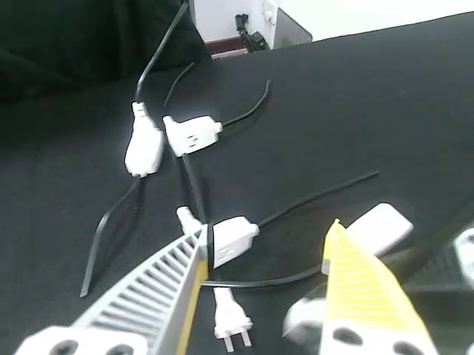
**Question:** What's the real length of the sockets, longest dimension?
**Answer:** Looks like 5.2 cm.

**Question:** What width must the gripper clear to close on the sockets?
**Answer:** Around 3.3 cm, I'd say.

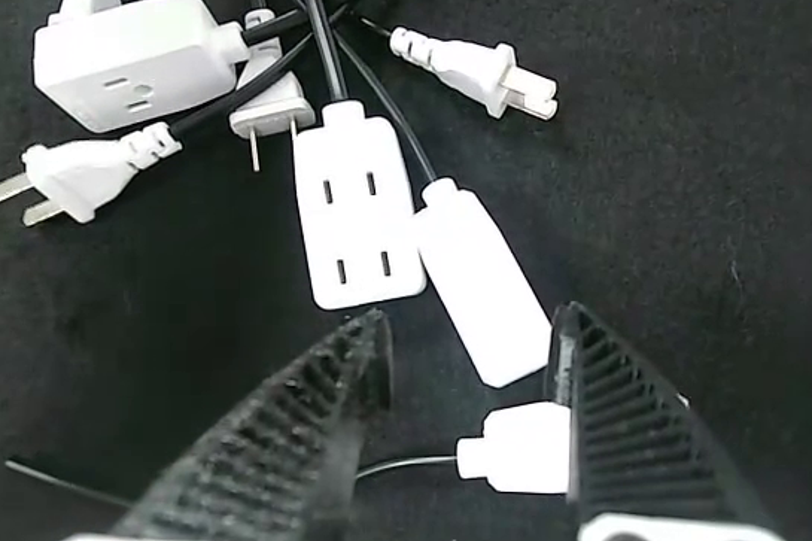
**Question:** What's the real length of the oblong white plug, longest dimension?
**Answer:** Looks like 5.5 cm.

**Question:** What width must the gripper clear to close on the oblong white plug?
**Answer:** Around 2.1 cm, I'd say.

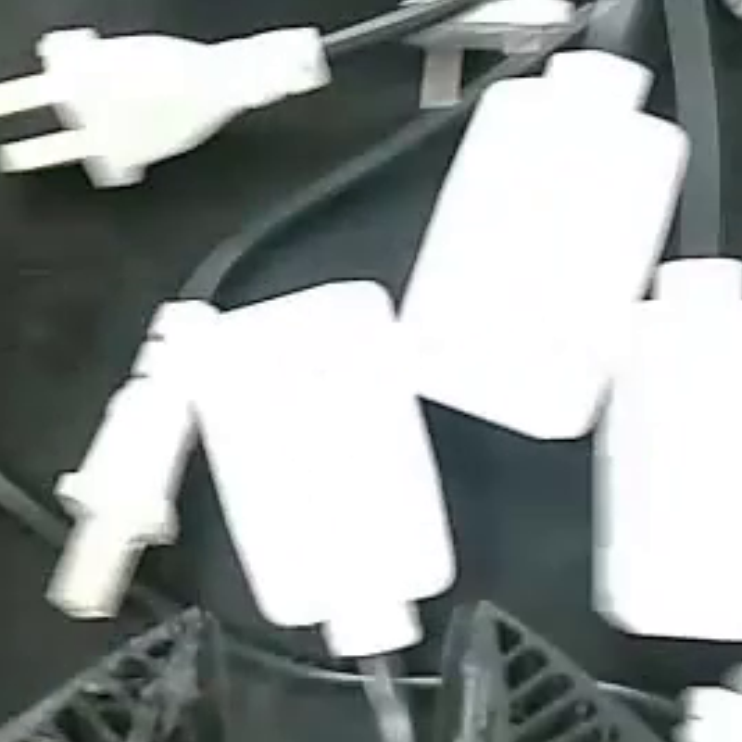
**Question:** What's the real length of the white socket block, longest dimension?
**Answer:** Looks like 5.5 cm.

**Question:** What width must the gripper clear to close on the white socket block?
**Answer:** Around 3.2 cm, I'd say.

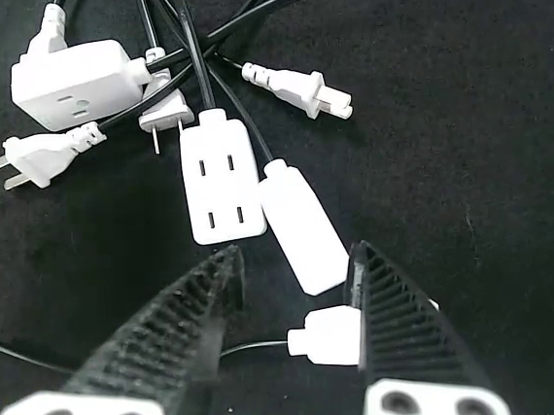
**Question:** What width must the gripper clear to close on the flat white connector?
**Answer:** Around 2.1 cm, I'd say.

